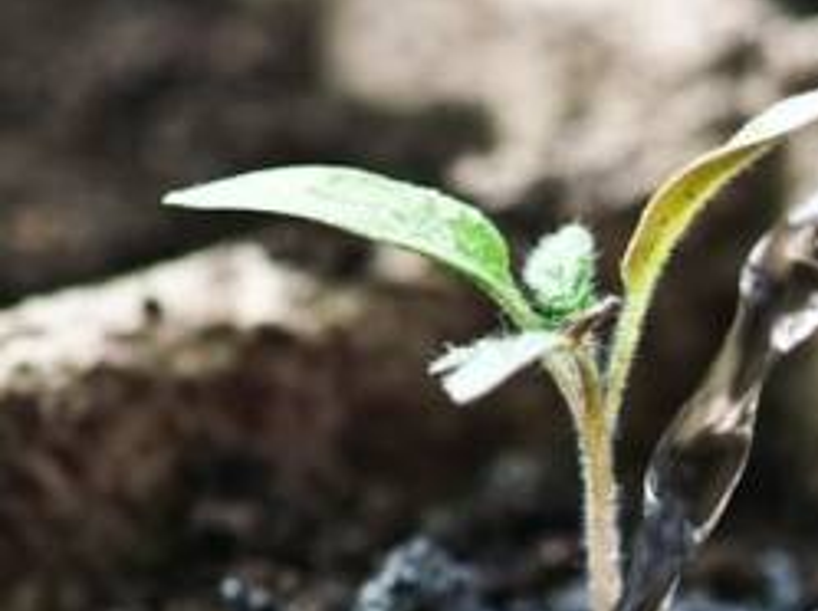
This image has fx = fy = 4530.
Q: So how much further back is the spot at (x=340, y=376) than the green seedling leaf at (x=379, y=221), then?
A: About 6.7 centimeters.
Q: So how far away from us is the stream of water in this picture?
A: About 32.8 centimeters.
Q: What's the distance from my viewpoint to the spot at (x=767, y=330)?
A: About 32.3 centimeters.
